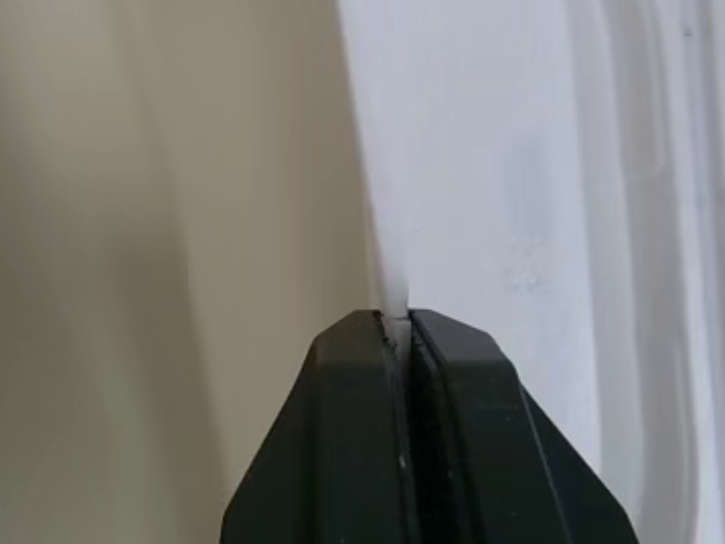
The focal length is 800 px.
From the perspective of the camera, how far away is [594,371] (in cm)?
15.2

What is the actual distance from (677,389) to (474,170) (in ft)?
0.209

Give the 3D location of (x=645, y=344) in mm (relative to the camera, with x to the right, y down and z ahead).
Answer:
(56, 14, 160)

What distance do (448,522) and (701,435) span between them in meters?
0.125

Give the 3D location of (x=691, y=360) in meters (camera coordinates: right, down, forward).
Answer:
(0.067, 0.018, 0.165)

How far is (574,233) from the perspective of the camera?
0.506 feet

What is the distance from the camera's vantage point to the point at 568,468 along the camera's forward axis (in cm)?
7.1

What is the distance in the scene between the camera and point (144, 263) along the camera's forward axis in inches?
5.50

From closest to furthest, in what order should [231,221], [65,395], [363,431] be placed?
1. [363,431]
2. [65,395]
3. [231,221]

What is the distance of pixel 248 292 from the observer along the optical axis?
0.156 meters

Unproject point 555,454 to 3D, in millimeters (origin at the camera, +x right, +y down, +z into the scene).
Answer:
(17, 16, 72)

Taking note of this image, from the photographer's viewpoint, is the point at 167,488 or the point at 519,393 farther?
the point at 167,488

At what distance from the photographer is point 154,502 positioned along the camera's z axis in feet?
0.434

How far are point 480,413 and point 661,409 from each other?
101 millimetres

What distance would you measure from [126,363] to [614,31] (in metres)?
0.117

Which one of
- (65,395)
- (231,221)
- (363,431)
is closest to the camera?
(363,431)

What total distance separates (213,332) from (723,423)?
0.114 m

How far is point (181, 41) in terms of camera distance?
0.156 m

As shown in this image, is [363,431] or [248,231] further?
[248,231]

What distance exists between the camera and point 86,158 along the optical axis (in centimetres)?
13.5

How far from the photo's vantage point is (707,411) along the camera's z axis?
169 mm
